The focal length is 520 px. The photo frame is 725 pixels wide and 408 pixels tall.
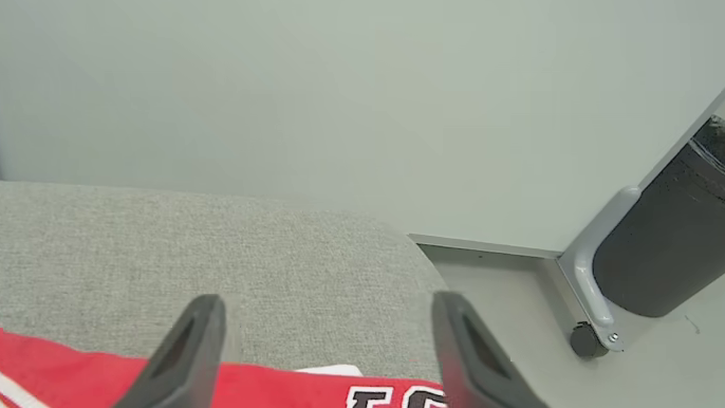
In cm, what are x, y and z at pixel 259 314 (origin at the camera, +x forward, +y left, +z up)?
(28.4, 5.8, -6.2)

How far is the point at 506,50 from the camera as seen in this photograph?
0.731 metres

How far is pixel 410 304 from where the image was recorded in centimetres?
33.9

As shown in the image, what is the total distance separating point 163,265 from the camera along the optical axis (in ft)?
0.940

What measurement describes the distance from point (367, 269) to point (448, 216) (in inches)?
23.79

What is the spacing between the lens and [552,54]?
0.750 metres

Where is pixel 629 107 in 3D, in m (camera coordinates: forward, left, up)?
(0.838, -0.395, 0.141)

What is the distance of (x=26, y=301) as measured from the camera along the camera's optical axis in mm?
237

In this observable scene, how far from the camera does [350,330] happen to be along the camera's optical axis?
11.89 inches

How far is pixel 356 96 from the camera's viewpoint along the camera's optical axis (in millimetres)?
721

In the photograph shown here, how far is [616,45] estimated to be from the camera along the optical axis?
2.522 feet

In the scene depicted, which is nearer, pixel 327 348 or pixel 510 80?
pixel 327 348

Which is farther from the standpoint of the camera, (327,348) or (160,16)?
(160,16)

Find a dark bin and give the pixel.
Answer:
(698,226)

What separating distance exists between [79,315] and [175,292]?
0.051m

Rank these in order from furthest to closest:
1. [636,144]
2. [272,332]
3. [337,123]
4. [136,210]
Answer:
[636,144] > [337,123] > [136,210] > [272,332]

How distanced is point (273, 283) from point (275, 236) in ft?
0.146

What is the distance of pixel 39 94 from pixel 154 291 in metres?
0.464
